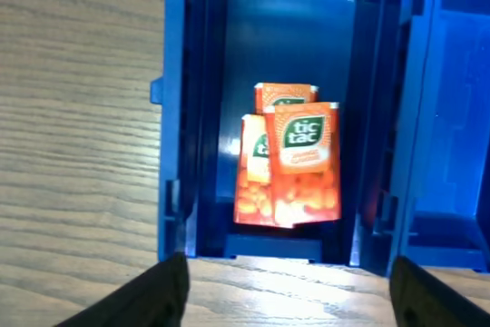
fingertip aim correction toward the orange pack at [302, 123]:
0.00 m right and 0.02 m up
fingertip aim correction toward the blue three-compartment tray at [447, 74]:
0.10 m right and 0.04 m up
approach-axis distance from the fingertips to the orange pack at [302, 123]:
0.08 m
